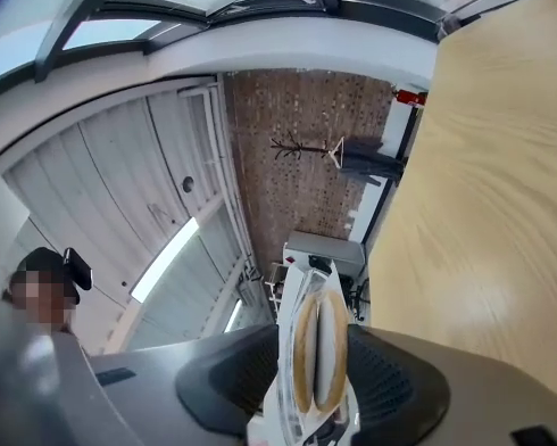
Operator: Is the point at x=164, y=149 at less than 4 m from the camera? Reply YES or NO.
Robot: YES
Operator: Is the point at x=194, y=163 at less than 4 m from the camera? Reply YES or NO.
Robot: YES
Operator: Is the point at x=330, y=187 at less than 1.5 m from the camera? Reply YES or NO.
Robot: NO
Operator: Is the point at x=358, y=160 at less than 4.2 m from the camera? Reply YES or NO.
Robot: YES
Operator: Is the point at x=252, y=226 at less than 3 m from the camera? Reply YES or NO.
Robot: NO
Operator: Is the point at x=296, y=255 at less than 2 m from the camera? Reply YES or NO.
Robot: NO
